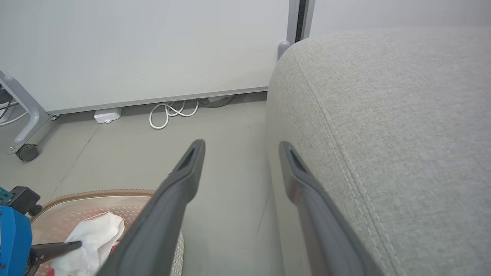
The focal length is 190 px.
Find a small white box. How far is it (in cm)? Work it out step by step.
Location: (107, 115)
Edge pixels: (94, 117), (120, 114)
Apparent size = sqrt((120 - 94)^2 + (117 - 114)^2) = 26 px
True size: about 9.9 cm
Distance from the camera = focal length * true size / apparent size = 190 * 9.9 / 26 = 72.3 cm
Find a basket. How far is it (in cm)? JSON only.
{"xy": [96, 193], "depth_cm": 34.9}
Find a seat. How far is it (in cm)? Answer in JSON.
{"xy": [402, 115], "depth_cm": 15.8}
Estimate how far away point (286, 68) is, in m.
0.312
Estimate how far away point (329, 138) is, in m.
0.178
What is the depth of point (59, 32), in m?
0.514
